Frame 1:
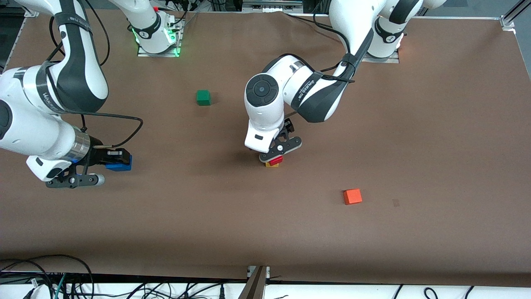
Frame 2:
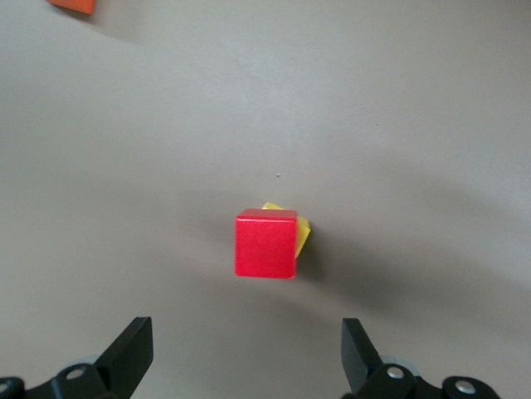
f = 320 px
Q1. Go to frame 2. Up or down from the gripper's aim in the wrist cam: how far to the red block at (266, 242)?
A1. 24 millimetres up

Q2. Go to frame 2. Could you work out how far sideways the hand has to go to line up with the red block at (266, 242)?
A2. 8 millimetres right

